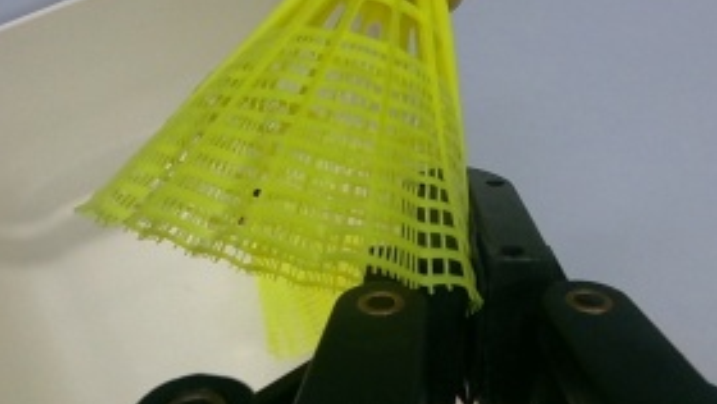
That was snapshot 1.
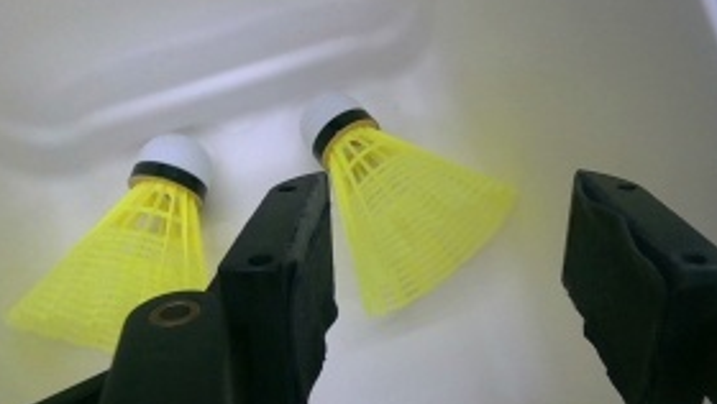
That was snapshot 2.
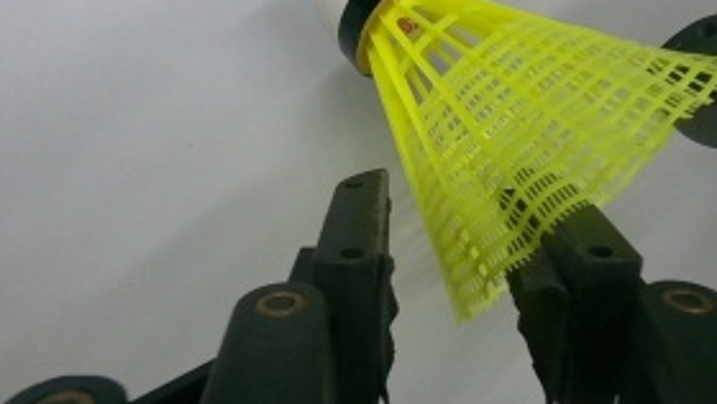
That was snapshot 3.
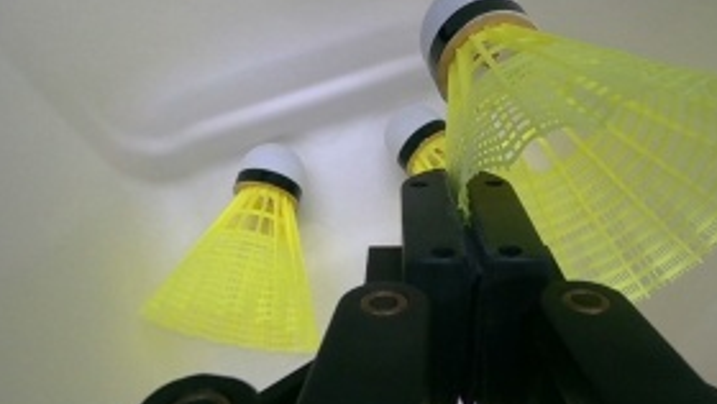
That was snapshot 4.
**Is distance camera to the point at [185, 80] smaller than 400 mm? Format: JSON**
{"value": true}

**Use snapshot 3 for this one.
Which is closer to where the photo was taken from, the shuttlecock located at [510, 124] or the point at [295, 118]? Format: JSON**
{"value": "shuttlecock located at [510, 124]"}

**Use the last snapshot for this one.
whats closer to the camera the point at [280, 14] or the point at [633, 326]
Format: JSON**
{"value": "point at [633, 326]"}

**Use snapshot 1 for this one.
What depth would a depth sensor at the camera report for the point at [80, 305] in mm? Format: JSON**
{"value_mm": 265}

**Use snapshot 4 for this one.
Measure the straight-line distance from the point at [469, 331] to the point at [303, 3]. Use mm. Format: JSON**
{"value_mm": 206}

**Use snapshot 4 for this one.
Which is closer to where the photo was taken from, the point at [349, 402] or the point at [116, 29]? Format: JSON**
{"value": "point at [349, 402]"}

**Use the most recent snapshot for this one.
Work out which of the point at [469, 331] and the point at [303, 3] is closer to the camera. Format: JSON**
{"value": "point at [469, 331]"}

